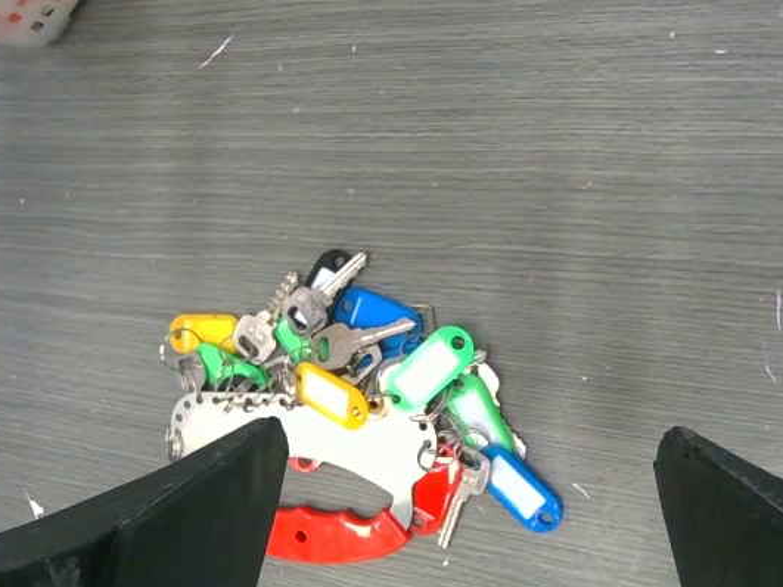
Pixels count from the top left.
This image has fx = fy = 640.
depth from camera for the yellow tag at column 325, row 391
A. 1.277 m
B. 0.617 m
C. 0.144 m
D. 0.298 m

D.

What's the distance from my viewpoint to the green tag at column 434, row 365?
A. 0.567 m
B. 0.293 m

B.

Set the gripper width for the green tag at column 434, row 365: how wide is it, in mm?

22 mm

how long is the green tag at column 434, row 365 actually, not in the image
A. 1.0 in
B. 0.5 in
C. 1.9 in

C.

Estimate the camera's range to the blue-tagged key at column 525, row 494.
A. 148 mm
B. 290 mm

B.

